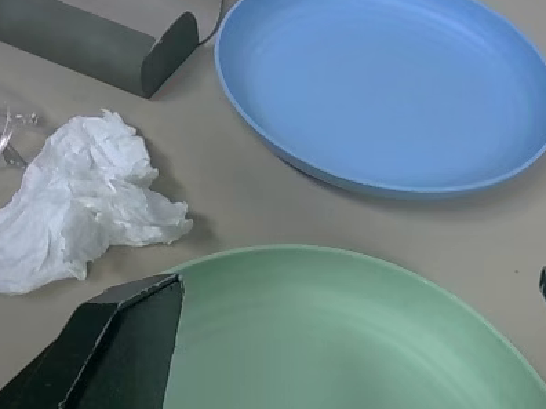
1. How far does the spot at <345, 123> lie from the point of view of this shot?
roughly 28.2 cm
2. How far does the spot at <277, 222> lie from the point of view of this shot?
roughly 24.2 cm
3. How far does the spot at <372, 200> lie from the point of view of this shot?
roughly 25.2 cm
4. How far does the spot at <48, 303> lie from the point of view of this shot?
roughly 20.6 cm
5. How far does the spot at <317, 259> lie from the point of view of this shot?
roughly 21.4 cm
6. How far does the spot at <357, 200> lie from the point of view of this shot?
roughly 25.1 cm
